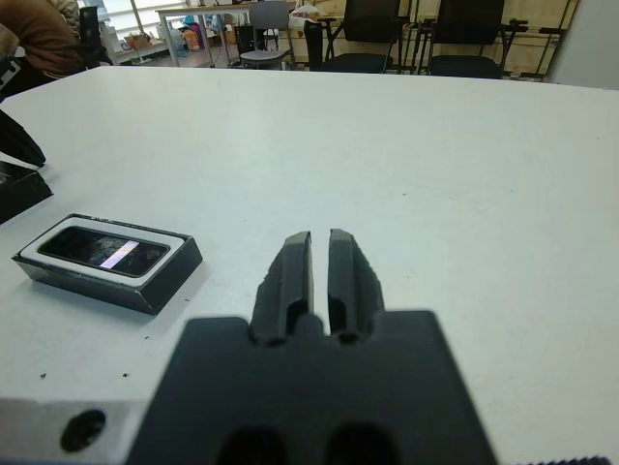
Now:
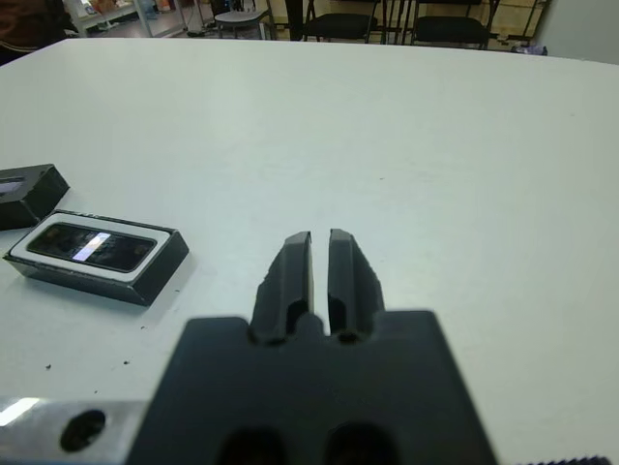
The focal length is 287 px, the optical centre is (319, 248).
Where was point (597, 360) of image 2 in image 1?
out of view
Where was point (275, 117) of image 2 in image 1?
[294, 137]
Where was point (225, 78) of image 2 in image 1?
[248, 103]
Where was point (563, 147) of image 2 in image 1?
[591, 168]
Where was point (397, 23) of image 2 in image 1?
[411, 62]
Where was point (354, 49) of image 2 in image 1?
[372, 79]
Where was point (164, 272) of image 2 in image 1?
[175, 280]
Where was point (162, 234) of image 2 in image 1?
[177, 241]
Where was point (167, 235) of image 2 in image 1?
[181, 242]
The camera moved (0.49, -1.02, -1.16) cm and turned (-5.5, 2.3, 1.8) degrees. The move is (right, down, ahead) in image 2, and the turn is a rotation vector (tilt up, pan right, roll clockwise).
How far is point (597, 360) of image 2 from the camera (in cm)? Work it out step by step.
Match in image 1: out of view, so can't triangulate
Depth: about 14.9 cm
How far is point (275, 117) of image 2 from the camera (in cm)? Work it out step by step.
Match in image 1: (294, 137)
Lens distortion: small
Corrected for the turn = (294, 137) rotated by (5.5, -2.3, -1.8) degrees = (277, 104)
Disparity in y = 104 - 117 = -13 px
Pixels from centre = 104 - 248 = -144 px
Depth = (focal length * move down - pixels from centre * move ahead) / disparity = (287 * (-1.02) - (-144) * (-1.16)) / (-13) = (-292.74 - 167.04) / (-13) = -459.78 / (-13) = 35.4 cm
